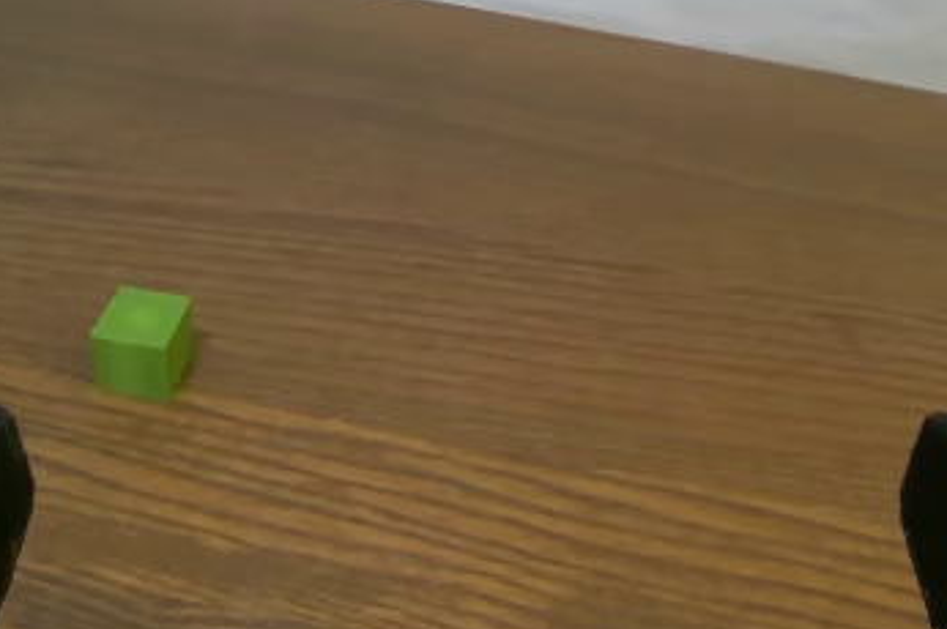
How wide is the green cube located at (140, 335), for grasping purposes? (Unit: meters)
Probably around 0.035 meters.
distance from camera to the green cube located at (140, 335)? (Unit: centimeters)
30.6 centimeters.
